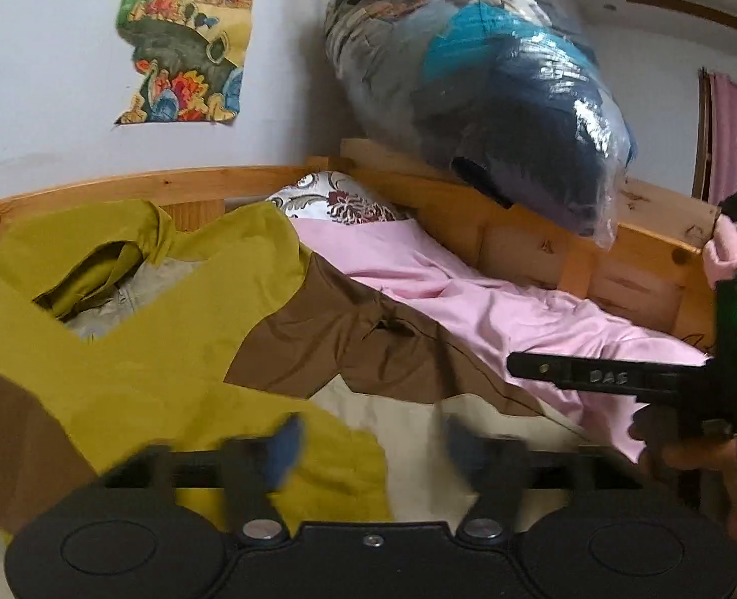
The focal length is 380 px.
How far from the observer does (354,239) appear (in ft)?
1.664

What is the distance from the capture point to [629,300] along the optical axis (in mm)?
449

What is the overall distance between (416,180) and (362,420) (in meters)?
0.464

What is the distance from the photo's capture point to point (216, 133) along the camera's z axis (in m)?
0.610

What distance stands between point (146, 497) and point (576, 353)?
38.2 centimetres

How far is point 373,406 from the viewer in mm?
320

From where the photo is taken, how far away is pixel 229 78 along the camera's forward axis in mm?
583

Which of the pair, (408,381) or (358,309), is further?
(358,309)

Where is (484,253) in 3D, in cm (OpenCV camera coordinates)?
(19.2, -7.9, 60.4)

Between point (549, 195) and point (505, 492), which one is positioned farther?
point (549, 195)

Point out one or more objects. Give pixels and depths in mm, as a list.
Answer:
- patterned pillow (339, 199): 574 mm
- pink bed sheet (495, 305): 412 mm

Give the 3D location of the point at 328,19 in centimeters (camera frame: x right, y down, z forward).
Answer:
(-8.2, -56.9, 60.4)

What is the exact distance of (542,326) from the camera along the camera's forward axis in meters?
0.401

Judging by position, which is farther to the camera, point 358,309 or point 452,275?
point 452,275

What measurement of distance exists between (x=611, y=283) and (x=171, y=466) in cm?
56.3

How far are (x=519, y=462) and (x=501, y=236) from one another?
0.547 m

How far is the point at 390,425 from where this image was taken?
0.299m

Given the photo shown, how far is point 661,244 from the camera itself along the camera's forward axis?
38.4 centimetres
